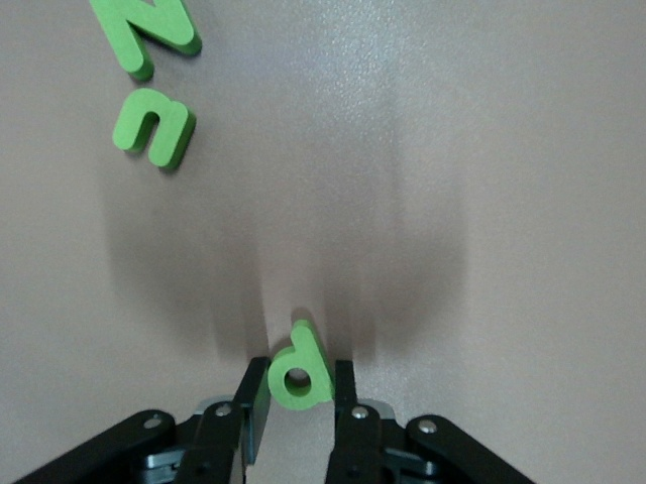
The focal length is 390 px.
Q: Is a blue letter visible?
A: no
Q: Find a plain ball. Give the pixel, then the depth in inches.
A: This photo doesn't show any plain ball.
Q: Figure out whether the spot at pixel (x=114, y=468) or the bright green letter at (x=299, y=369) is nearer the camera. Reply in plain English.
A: Between the bright green letter at (x=299, y=369) and the spot at pixel (x=114, y=468), the one more in the foreground is the spot at pixel (x=114, y=468).
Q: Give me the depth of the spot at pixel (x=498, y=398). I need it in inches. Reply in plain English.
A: From the lens, the spot at pixel (x=498, y=398) is about 6.2 in away.
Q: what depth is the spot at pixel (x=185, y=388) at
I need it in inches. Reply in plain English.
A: Seen from the camera, the spot at pixel (x=185, y=388) lies at a depth of 6.4 in.
